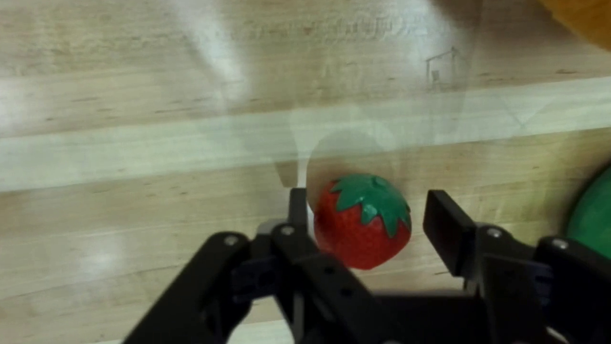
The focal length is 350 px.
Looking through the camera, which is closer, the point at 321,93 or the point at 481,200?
the point at 321,93

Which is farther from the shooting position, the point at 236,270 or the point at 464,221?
the point at 464,221

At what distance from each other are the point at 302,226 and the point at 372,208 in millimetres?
36

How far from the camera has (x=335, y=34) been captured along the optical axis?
15.4 cm

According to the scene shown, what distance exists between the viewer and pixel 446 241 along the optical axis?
14.4 centimetres

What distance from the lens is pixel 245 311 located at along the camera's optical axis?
0.381 feet

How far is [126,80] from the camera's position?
0.15 m

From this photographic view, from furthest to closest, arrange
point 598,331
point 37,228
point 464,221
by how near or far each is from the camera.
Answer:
point 37,228 > point 464,221 > point 598,331

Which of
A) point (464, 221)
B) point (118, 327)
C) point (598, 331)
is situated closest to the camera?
point (598, 331)

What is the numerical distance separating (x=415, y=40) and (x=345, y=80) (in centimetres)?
3.6

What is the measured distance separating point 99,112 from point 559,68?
21.7 centimetres

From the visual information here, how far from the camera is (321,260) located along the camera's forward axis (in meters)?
0.10

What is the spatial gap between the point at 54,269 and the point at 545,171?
27.2 cm

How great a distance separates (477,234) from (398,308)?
0.05 meters

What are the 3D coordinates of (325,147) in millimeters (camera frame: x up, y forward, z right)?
(12, 175, 10)

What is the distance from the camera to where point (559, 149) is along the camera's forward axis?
0.19m

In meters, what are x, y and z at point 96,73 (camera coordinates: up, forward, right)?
(0.043, 0.152, -0.091)

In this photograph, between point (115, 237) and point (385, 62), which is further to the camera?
point (115, 237)

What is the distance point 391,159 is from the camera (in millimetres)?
180

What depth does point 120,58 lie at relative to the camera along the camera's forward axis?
0.15m

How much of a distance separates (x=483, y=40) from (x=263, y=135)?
11.1cm

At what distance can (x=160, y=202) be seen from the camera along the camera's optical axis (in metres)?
0.18

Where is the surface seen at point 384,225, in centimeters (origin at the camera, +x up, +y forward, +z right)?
(-2.2, 14.6, 3.3)
